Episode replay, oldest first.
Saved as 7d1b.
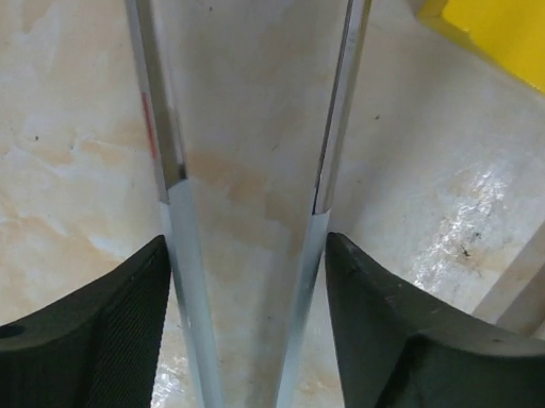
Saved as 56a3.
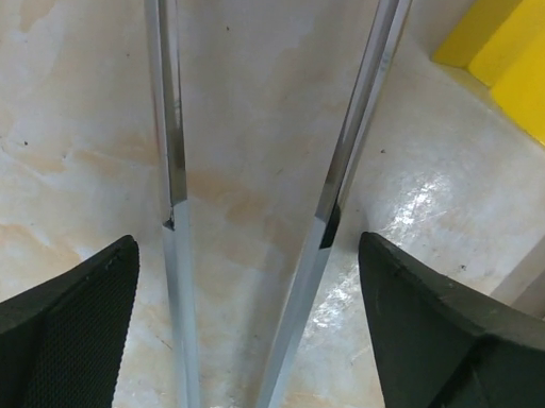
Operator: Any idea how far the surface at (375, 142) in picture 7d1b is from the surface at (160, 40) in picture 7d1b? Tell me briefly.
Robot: roughly 7.2 cm
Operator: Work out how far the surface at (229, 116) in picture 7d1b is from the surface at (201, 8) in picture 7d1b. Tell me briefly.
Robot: I get 3.3 cm.
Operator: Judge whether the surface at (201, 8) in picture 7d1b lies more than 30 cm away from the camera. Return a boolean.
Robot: false
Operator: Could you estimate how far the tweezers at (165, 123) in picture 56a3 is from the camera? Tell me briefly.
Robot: The depth is 13.7 cm.
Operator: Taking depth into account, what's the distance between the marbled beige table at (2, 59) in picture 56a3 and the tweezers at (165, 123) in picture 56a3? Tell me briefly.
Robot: Roughly 5.1 cm in a straight line.
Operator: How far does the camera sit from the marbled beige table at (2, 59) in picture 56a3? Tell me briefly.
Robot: It's roughly 12.9 cm from the lens.
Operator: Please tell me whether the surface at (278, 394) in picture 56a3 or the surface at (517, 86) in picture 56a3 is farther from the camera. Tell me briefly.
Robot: That would be the surface at (278, 394) in picture 56a3.
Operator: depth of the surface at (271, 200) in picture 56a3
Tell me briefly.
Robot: The camera is 14.7 cm from the surface at (271, 200) in picture 56a3.
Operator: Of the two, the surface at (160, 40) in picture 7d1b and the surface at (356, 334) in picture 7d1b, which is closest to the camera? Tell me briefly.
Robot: The surface at (356, 334) in picture 7d1b is closer to the camera.
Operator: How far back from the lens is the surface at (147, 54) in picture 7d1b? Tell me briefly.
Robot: About 13.7 cm from the camera.
